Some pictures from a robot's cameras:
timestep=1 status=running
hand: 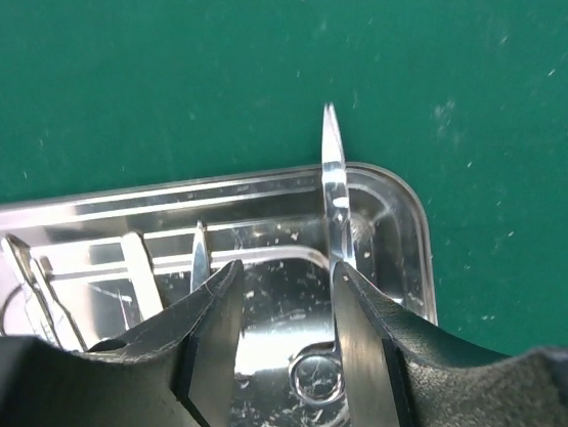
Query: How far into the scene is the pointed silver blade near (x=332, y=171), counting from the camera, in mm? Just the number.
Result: 178
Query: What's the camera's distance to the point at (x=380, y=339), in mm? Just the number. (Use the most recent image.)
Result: 77
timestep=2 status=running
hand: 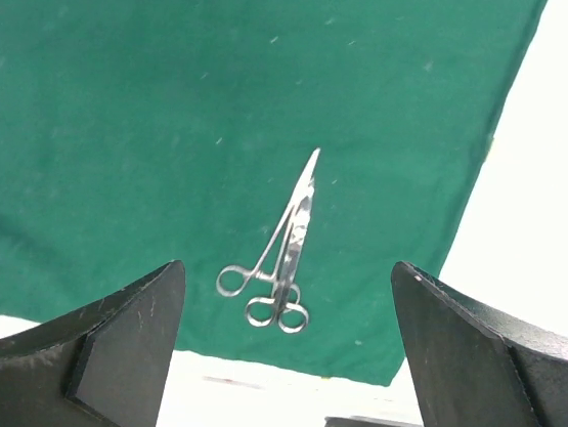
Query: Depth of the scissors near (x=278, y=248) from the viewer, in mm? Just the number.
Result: 318
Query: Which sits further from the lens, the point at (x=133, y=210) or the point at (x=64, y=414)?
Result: point at (x=133, y=210)
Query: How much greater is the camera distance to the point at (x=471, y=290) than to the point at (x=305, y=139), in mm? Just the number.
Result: 48
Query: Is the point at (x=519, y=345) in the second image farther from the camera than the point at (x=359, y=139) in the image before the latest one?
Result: No.
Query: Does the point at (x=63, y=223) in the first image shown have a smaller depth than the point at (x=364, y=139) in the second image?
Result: Yes.
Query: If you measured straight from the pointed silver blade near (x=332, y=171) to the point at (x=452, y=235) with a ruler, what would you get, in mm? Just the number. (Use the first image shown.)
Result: 62
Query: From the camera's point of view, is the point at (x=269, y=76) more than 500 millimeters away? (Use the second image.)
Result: No.
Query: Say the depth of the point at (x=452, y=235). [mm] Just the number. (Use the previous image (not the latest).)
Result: 181
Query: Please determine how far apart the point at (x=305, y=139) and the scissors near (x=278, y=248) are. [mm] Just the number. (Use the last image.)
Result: 88
